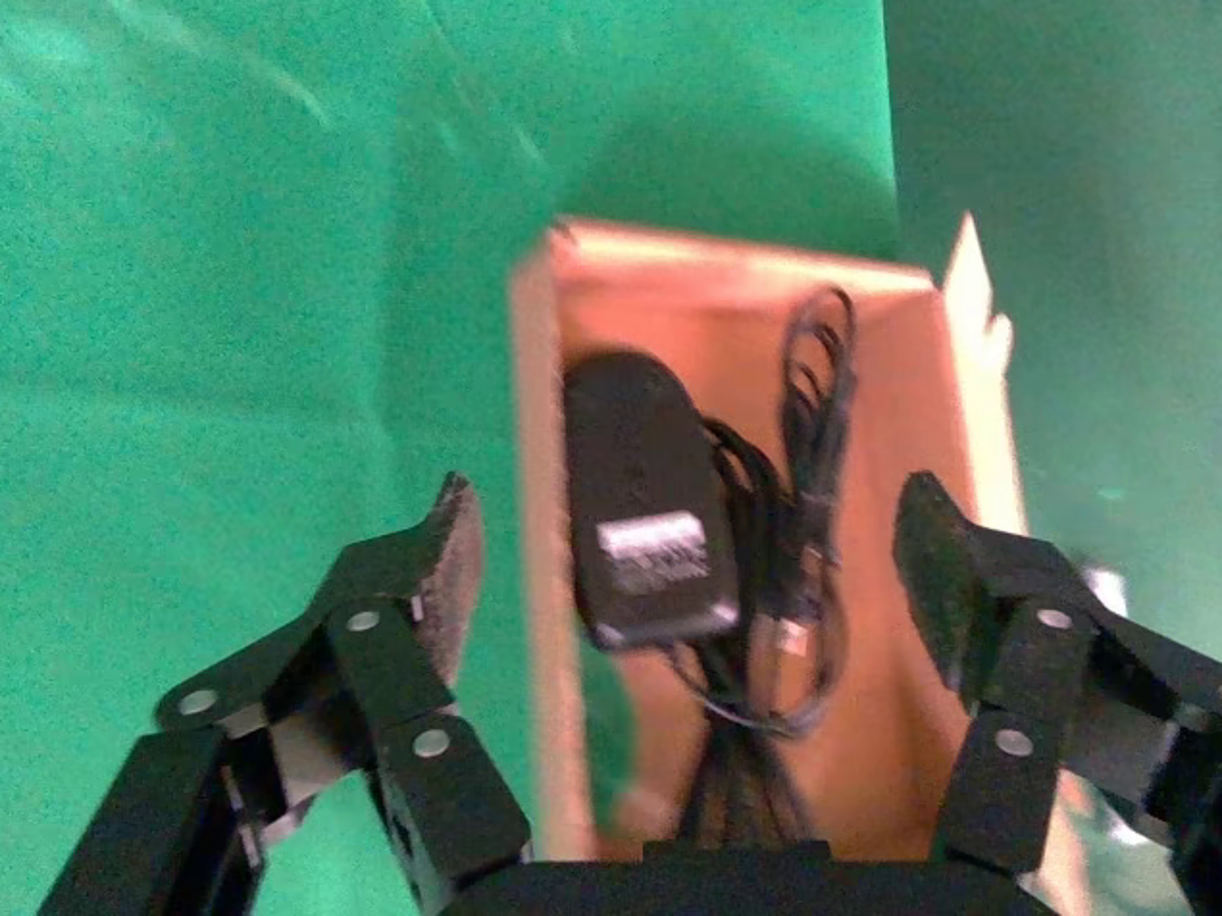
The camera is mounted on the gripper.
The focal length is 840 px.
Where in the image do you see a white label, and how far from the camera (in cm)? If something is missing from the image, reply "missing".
(655, 537), 31.0 cm
